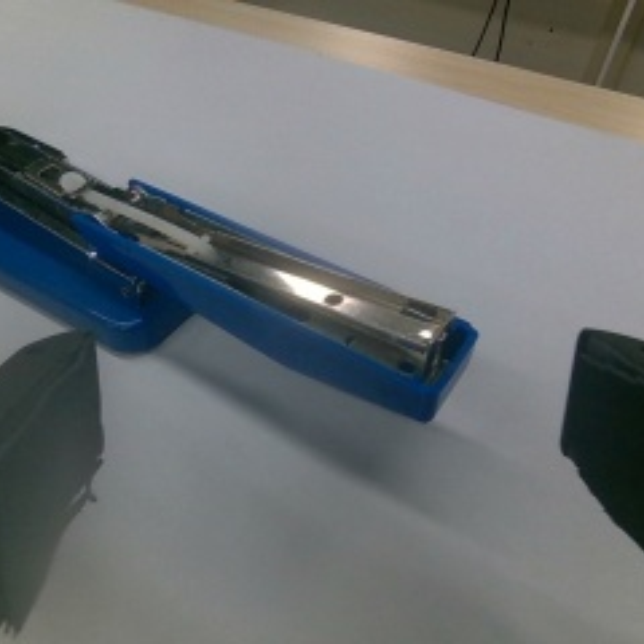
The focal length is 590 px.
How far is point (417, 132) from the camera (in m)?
0.26
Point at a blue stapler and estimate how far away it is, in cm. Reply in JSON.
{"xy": [119, 258], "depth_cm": 16.6}
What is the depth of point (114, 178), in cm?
23.7
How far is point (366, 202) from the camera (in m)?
0.23
